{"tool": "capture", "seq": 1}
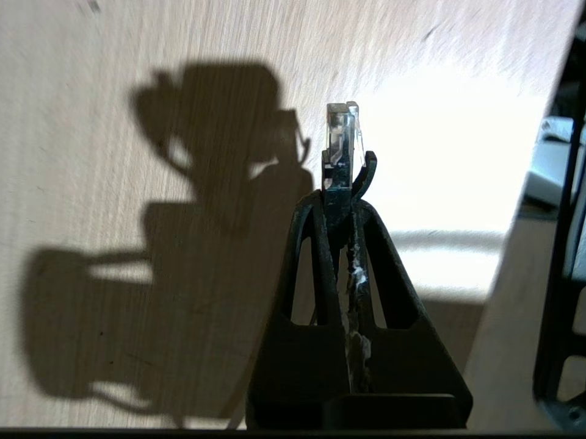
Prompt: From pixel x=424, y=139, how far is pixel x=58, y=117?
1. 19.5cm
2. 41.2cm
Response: 1.

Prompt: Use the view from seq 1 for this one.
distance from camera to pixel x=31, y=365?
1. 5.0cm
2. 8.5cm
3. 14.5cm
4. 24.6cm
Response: 4.

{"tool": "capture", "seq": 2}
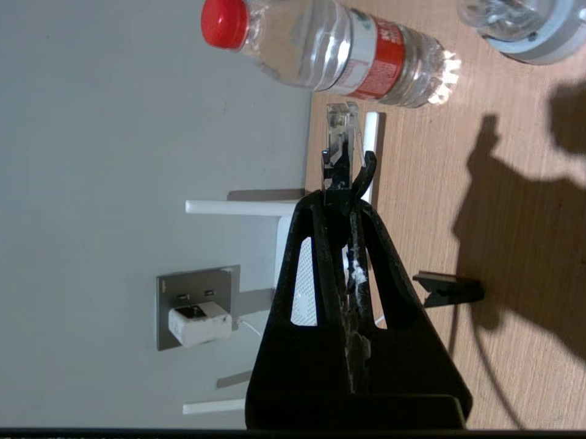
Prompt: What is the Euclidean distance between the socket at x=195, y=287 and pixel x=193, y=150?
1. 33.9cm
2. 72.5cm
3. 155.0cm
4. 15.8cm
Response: 4.

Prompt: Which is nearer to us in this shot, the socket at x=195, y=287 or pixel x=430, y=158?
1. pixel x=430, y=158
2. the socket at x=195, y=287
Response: 1.

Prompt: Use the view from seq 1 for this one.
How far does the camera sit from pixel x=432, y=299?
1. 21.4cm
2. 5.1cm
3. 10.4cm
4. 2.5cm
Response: 1.

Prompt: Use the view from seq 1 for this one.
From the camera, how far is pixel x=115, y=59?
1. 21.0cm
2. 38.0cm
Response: 1.

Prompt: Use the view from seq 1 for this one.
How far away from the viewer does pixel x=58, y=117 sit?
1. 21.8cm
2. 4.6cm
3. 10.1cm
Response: 1.

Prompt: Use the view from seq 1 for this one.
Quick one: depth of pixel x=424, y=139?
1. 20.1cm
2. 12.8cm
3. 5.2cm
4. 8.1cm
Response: 1.

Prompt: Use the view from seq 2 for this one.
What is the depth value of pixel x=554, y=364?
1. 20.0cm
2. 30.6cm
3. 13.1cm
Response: 2.

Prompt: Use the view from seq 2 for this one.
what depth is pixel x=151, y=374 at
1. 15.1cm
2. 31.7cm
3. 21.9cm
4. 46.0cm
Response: 4.

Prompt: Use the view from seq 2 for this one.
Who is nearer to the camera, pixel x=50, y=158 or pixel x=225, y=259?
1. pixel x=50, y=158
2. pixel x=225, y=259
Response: 1.

